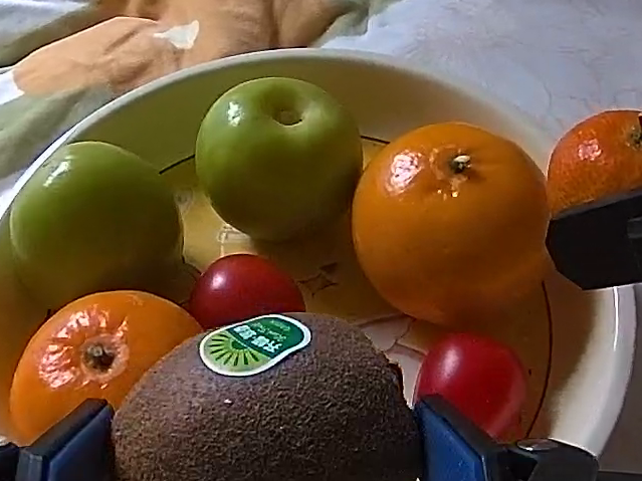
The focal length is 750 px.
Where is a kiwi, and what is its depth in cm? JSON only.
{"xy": [289, 459], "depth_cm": 12.4}
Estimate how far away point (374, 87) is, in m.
0.269
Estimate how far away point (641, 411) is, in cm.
20.8
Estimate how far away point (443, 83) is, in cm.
25.7
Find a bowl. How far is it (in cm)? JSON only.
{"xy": [575, 341], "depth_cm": 20.5}
